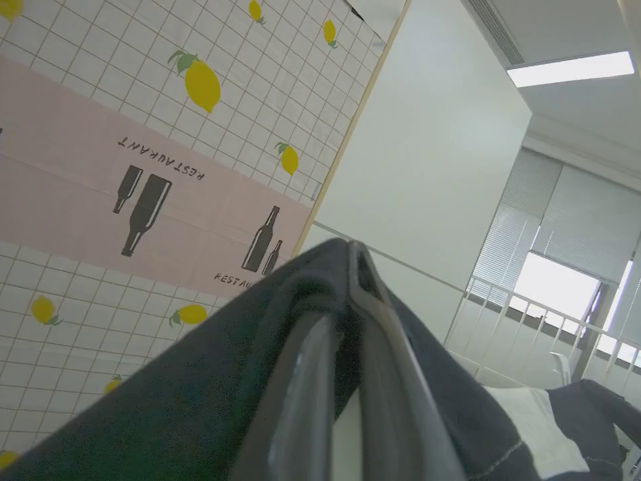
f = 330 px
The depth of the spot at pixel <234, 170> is 0.799 m.
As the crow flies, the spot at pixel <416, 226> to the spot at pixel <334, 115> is 0.679 m.
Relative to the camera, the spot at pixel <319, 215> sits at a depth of 0.946 m.
